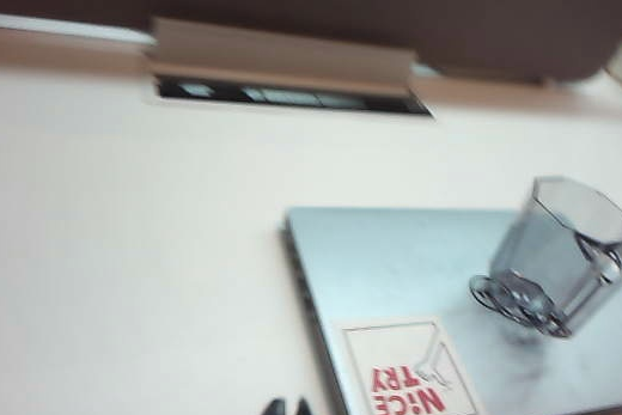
With the white sticker as the goal, is the required motion of the cup to the left or to the right in the image?
Options: left | right
left
with the cup as reference, is the white sticker up or down in the image
Options: down | up
down
Is the cup more than 6 inches wide?
Options: No | Yes
No
